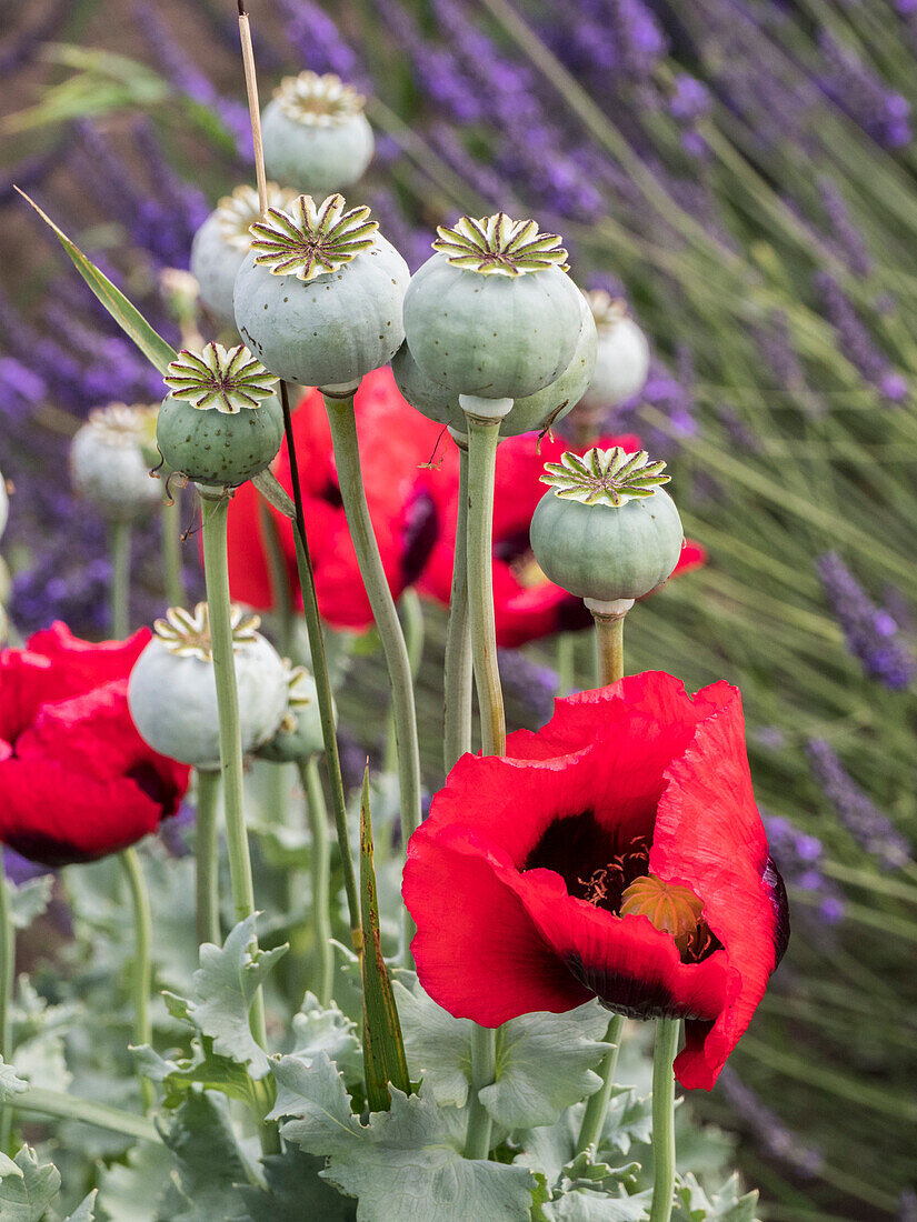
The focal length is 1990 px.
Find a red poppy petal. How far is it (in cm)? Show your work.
Location: (723, 871)
Edges: (708, 688), (711, 1084)
Apparent size = √((711 - 708)² + (1084 - 688)²) = 396 px
Real size ≈ 9.5 cm
Depth = focal length × real size / apparent size = 1990 × 9.5 / 396 = 47.7 cm
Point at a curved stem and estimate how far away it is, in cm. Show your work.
Location: (325, 680)
Edges: (280, 387), (358, 953)
Apparent size = √((358 - 280)² + (953 - 387)²) = 571 px
Real size ≈ 14.7 cm
Depth = focal length × real size / apparent size = 1990 × 14.7 / 571 = 51.2 cm
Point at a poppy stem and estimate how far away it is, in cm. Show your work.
Location: (484, 682)
Edges: (484, 401), (484, 1152)
Apparent size = 1152 - 401 = 751 px
Real size ≈ 18.3 cm
Depth = focal length × real size / apparent size = 1990 × 18.3 / 751 = 48.5 cm
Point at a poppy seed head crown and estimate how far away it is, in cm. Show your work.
Location: (500, 246)
Edges: (437, 240), (566, 253)
Apparent size = √((566 - 437)² + (253 - 240)²) = 130 px
Real size ≈ 3.0 cm
Depth = focal length × real size / apparent size = 1990 × 3.0 / 130 = 45.9 cm
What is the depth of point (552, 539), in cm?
49.6
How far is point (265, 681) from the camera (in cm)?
57.9
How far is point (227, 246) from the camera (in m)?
0.615
